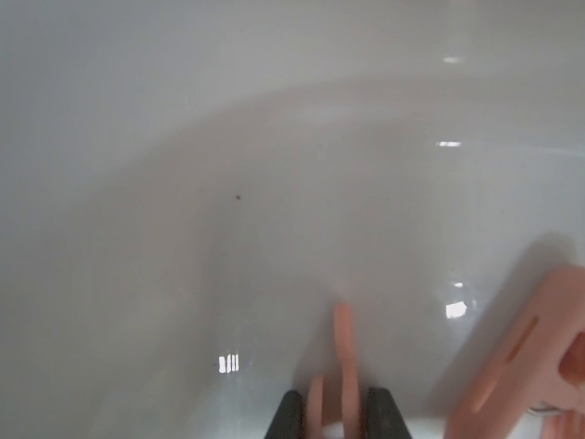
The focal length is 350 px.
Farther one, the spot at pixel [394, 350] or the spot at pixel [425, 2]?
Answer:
The spot at pixel [394, 350].
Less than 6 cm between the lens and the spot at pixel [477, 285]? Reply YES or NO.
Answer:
NO.
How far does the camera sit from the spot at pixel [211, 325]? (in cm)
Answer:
9.5 cm.
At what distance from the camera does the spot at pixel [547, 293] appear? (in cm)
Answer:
7.7 cm.
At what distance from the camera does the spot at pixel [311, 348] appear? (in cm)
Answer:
9.4 cm.
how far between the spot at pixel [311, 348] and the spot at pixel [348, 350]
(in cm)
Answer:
1.0 cm.
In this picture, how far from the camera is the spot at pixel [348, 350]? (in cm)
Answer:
8.9 cm.
